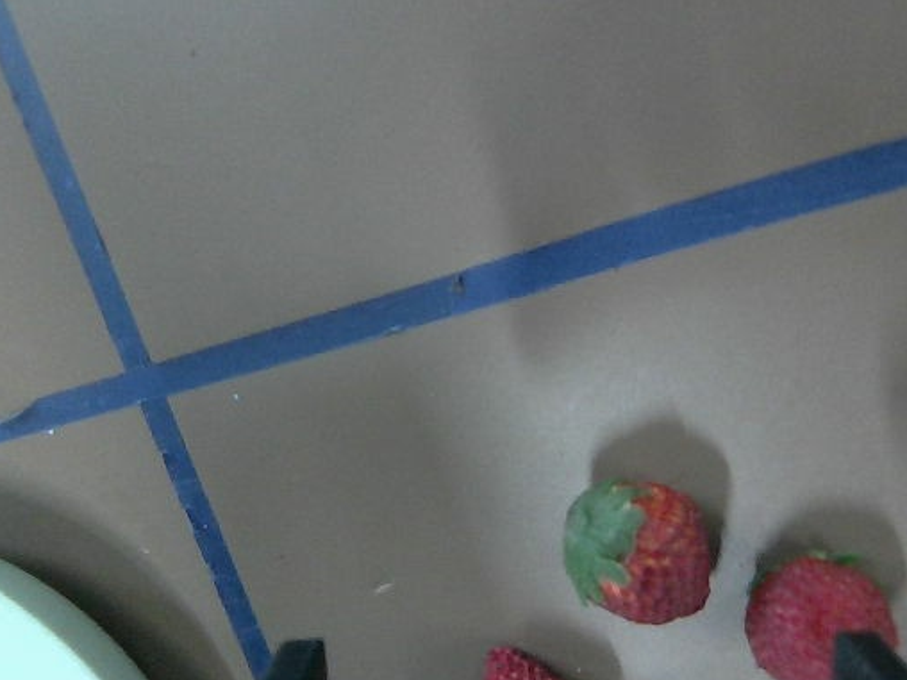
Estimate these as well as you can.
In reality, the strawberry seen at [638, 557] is 3.3 cm wide.
